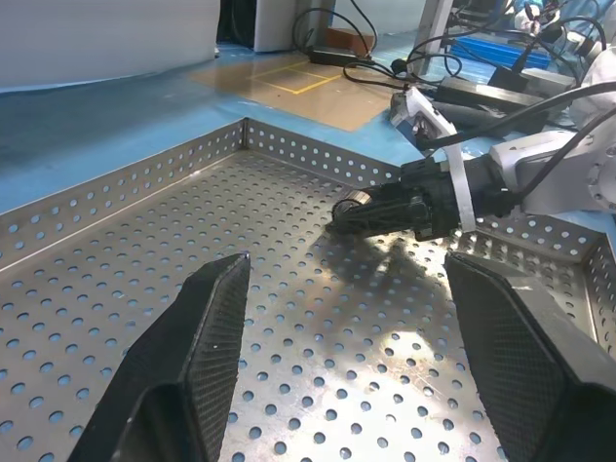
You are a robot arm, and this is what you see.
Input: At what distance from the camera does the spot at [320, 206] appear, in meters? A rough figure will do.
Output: 0.39 m
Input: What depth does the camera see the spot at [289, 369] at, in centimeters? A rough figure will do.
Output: 23 cm
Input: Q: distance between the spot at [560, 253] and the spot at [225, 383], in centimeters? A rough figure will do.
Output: 37 cm
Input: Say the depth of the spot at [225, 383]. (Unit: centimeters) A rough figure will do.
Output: 8 cm
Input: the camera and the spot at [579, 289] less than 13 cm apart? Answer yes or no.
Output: no
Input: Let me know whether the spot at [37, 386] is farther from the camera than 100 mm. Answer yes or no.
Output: yes
